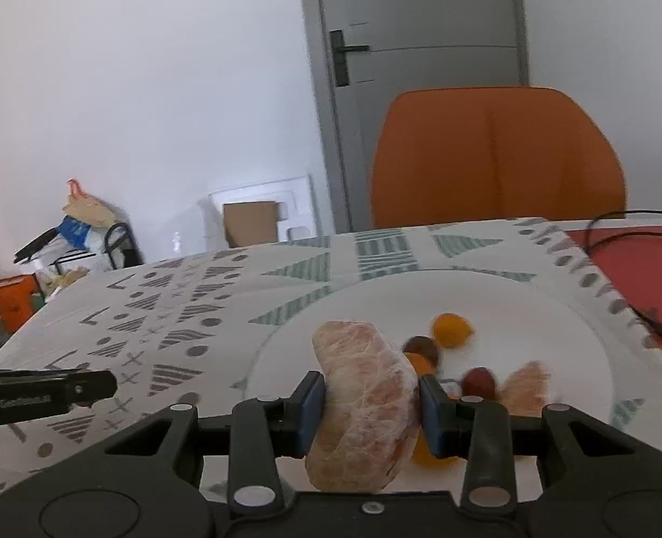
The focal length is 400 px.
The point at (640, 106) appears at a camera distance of 73.4 centimeters.
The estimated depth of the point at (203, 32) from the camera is 141.0 centimeters.
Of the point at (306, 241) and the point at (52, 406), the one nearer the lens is the point at (52, 406).
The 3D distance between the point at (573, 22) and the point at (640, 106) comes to 42.4 centimeters.
